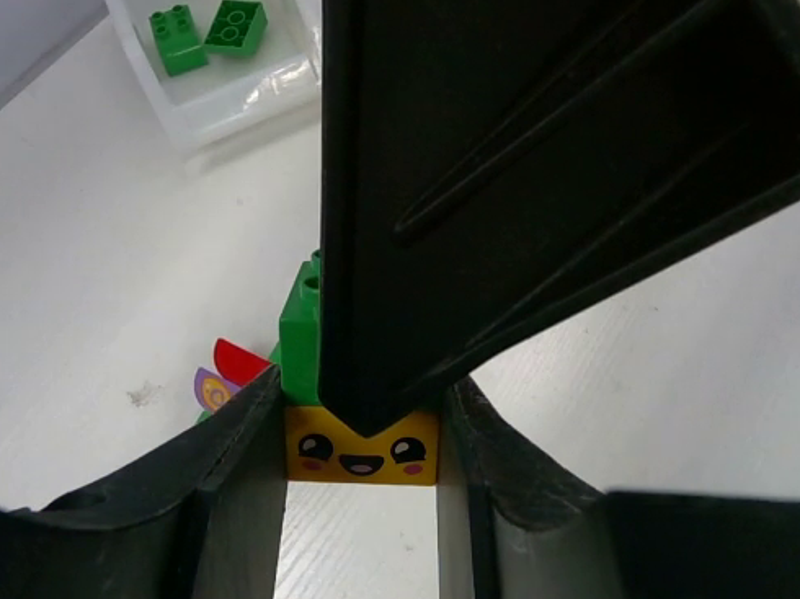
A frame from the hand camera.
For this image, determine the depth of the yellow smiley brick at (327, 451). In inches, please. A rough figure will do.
Maybe 5 in.
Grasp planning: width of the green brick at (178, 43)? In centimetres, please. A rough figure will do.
3 cm wide.
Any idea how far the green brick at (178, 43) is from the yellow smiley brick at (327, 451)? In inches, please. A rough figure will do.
Roughly 17 in in a straight line.
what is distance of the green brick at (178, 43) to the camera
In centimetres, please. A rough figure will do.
Somewhere near 46 cm.
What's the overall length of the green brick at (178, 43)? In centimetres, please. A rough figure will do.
Best guess, 5 cm.
